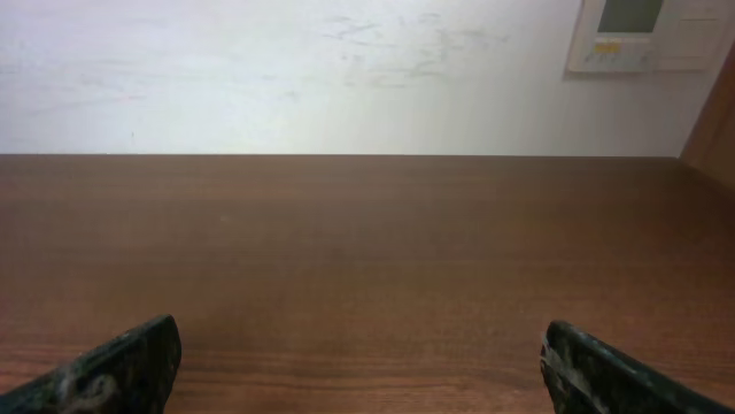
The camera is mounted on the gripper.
Of the two, the spot at 520,85 and the spot at 169,259, the one nearest the camera is the spot at 169,259.
The 3D distance between the spot at 124,308 and the spot at 169,259 comes to 7cm.
Taking depth into account, the spot at 448,337 and the spot at 520,85 are 43cm apart.
The distance from the camera to the spot at 124,308 comes out to 32cm.
The spot at 397,312 is at a depth of 33cm.
The spot at 547,258 has a depth from the camera of 39cm.
